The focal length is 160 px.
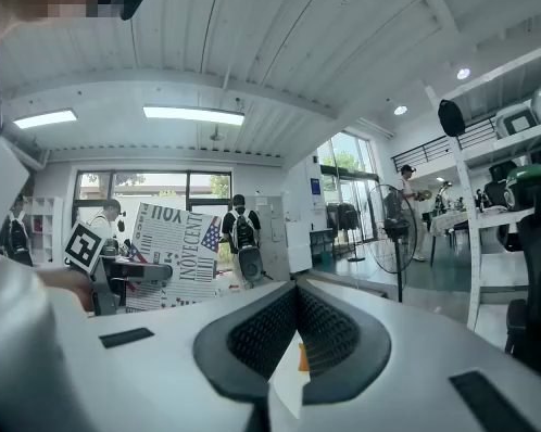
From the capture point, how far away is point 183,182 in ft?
11.289

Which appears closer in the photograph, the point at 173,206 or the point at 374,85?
the point at 374,85

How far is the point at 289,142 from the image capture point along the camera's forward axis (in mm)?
3208

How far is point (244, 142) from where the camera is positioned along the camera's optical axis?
3128 mm

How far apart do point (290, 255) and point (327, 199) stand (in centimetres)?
238.8

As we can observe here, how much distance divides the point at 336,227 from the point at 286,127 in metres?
2.871

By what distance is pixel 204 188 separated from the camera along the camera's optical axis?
3602 mm

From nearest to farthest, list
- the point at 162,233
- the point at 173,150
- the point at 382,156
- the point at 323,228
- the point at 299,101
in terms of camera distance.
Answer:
the point at 162,233, the point at 299,101, the point at 173,150, the point at 323,228, the point at 382,156

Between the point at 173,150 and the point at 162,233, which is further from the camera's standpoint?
the point at 173,150

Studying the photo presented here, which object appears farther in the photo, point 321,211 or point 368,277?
point 321,211

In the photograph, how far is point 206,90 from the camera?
4.987 feet

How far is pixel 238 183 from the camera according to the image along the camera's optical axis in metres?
3.603

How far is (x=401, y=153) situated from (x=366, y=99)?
6.032 meters

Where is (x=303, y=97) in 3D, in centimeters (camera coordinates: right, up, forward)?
(42.1, 166.4, 191.8)

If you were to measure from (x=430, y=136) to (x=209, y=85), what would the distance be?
7542mm

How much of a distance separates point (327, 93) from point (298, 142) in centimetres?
136.0

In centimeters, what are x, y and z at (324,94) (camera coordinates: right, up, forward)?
(70.8, 169.4, 184.9)

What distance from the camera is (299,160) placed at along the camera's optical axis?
344.7cm

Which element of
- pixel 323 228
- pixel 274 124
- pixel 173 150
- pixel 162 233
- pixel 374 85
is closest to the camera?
pixel 162 233

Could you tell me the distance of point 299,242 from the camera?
3.347 meters

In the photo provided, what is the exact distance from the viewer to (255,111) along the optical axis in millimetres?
2202

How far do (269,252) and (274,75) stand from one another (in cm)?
283.8

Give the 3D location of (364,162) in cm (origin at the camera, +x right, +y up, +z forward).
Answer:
(380.4, 218.2, 576.1)
